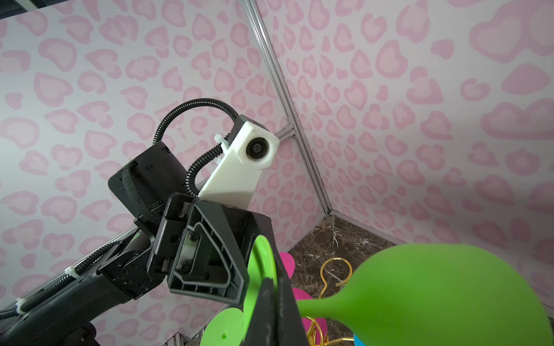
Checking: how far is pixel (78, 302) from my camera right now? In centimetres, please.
25.9 cm

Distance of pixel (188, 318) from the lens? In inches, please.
30.6 in

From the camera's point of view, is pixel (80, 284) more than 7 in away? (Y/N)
Y

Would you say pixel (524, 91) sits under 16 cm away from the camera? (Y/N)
N

